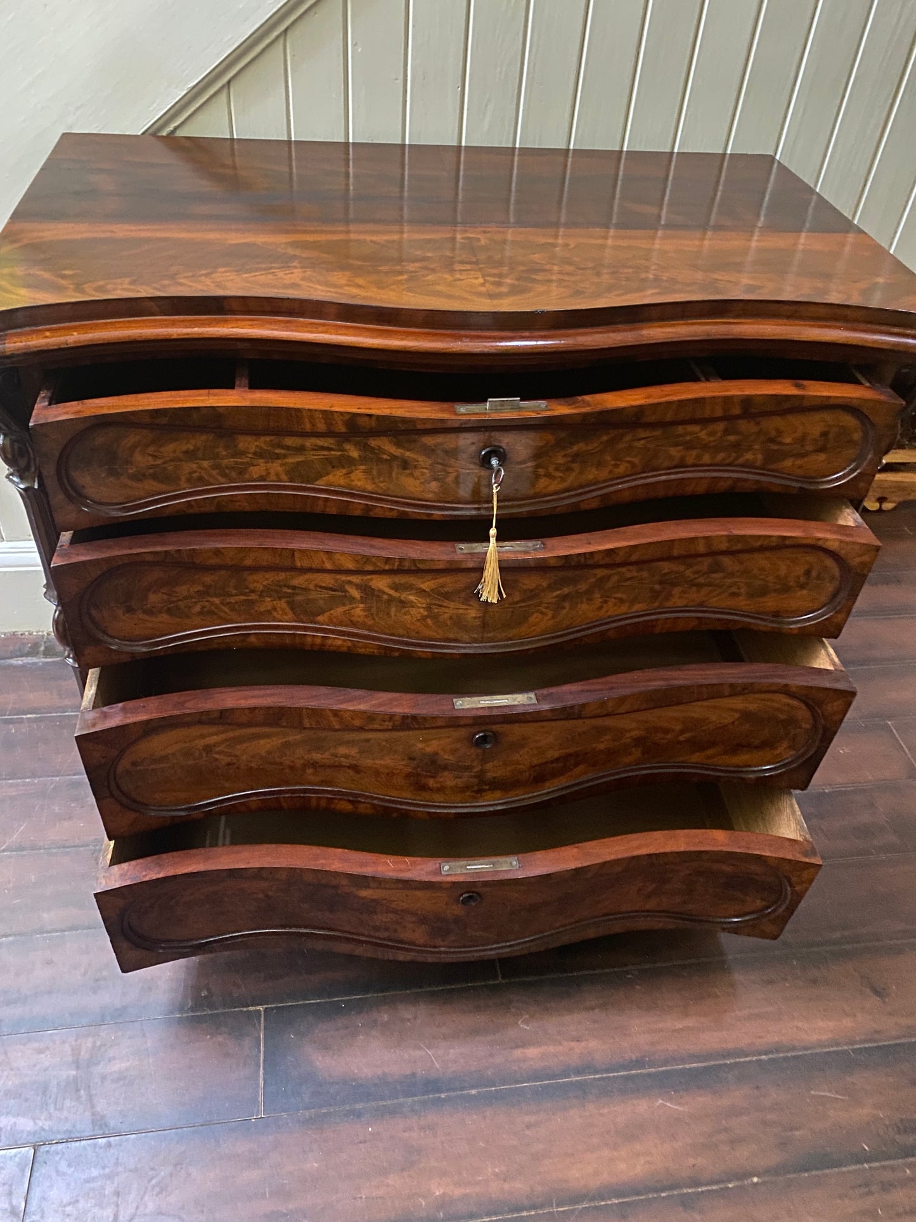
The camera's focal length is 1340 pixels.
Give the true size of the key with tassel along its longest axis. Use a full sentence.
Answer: Tip to tip, the key with tassel measures about 0.18 m.
